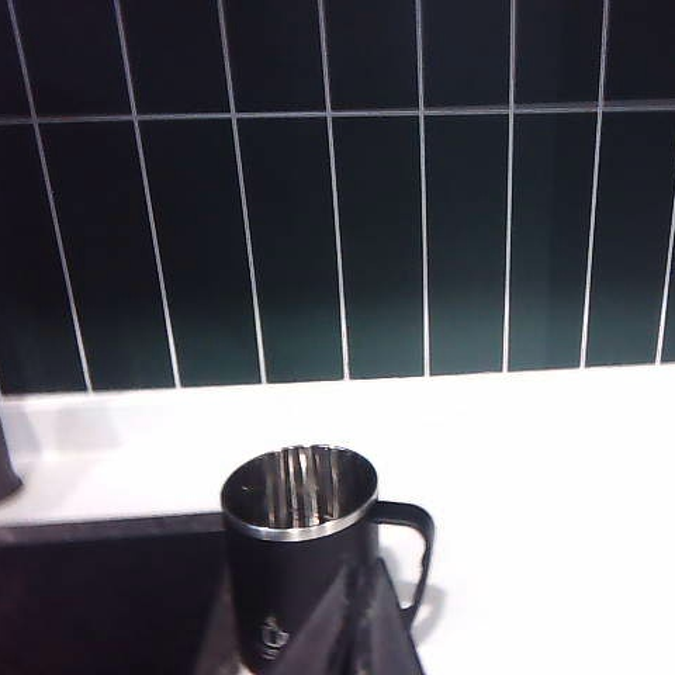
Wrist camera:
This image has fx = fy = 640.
does the tool need to go right to center on the mug at (297, 556)
(yes/no) No.
How far is it, along the gripper's heading, from the fingertips to the mug at (297, 556)? Tell me briefly. Estimated 5.8 inches.
